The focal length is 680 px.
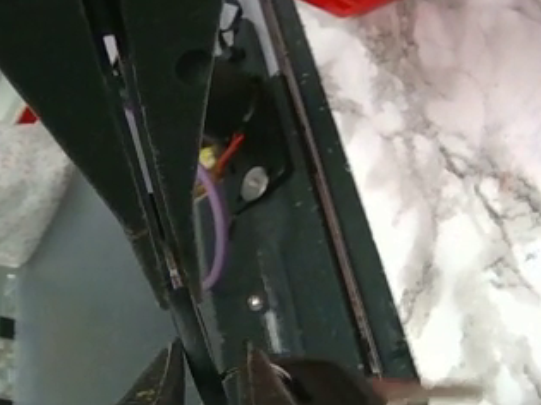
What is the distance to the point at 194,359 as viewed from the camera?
0.142 metres

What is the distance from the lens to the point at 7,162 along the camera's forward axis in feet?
2.605

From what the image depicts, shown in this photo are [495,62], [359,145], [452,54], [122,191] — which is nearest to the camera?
[122,191]

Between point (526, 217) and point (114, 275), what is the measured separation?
0.451 m

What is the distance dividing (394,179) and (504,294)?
0.118m

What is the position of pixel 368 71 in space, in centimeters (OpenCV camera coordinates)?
(7.1, -9.5, 51.1)

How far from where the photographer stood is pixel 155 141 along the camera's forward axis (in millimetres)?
148

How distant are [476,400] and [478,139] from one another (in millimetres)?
156

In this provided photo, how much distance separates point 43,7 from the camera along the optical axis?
112mm

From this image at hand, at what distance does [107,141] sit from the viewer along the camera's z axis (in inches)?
5.70

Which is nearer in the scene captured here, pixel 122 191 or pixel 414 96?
pixel 122 191

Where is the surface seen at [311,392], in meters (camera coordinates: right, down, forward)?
(0.010, 0.045, 0.156)

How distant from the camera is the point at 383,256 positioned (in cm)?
44.0

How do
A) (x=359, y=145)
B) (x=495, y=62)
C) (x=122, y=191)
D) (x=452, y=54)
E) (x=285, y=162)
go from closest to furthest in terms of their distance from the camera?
1. (x=122, y=191)
2. (x=495, y=62)
3. (x=452, y=54)
4. (x=359, y=145)
5. (x=285, y=162)

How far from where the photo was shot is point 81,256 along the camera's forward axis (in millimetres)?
774

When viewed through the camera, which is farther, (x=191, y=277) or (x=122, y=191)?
(x=191, y=277)

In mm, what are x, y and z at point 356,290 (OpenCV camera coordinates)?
(57, 60, 452)

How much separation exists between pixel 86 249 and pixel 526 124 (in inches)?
20.82

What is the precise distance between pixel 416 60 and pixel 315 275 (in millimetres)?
163

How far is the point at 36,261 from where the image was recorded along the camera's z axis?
0.871m

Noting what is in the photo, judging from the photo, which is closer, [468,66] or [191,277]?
[191,277]

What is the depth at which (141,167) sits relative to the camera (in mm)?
159

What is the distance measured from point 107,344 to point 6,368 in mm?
243
